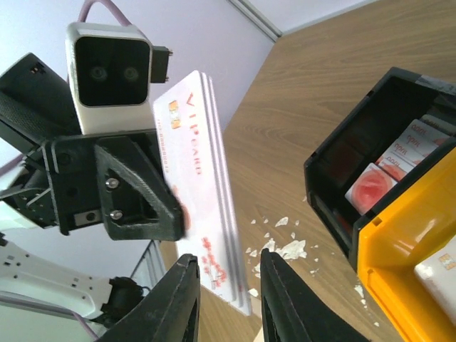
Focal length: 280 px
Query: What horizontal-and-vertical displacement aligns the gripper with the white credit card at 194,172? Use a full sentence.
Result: The sideways and vertical offset from the gripper's axis to the white credit card at 194,172 is 0.6 inches left and 0.8 inches up.
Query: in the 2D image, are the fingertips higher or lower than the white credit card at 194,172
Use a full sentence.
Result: In the 2D image, the fingertips appear lower than the white credit card at 194,172.
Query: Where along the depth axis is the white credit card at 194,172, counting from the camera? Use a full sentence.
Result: From the viewpoint of this photo, the white credit card at 194,172 is 4.5 inches away.
